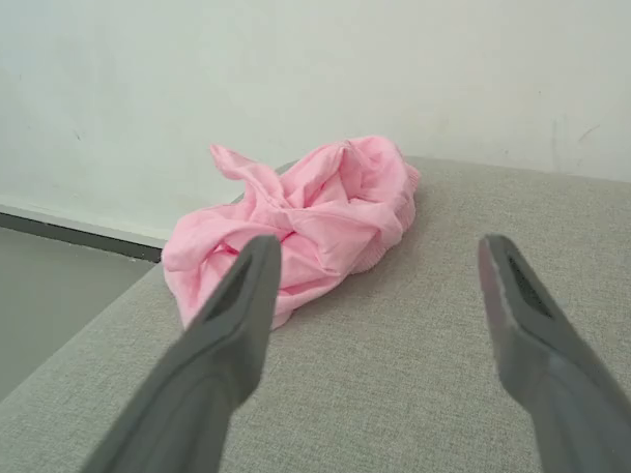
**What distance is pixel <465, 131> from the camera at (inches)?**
I'd estimate 25.3 inches.

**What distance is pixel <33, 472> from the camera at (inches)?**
I'd estimate 11.5 inches.

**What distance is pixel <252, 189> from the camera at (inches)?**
I'd estimate 13.7 inches.

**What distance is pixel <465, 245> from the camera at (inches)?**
I'd estimate 14.3 inches.

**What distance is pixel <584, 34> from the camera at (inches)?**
I'd estimate 20.0 inches.

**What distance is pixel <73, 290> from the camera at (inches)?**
I'd estimate 43.5 inches.

